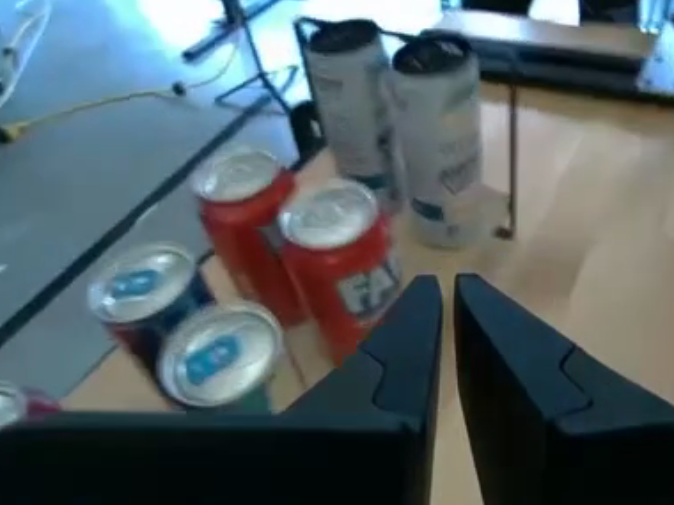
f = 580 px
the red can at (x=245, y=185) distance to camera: 0.349 m
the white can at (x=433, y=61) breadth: 0.052 m
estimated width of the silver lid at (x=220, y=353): 0.051 m
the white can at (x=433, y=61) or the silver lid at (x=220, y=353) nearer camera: the silver lid
